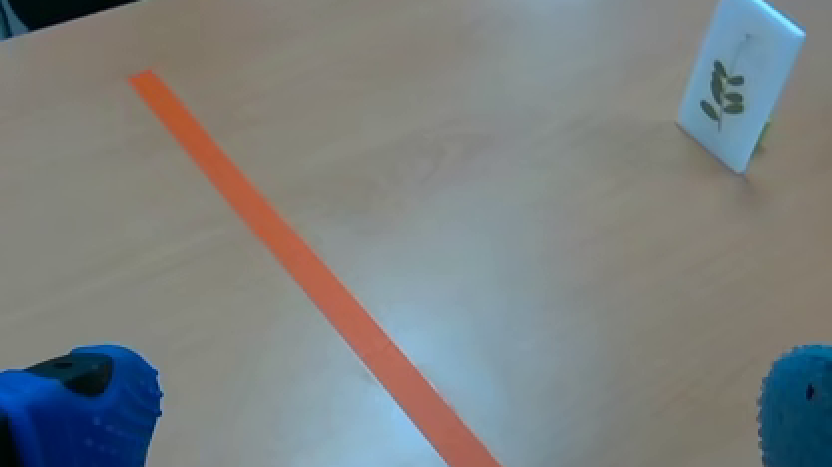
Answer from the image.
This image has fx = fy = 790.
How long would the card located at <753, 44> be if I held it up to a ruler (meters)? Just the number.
0.087

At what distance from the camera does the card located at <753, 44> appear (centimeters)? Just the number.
44.7

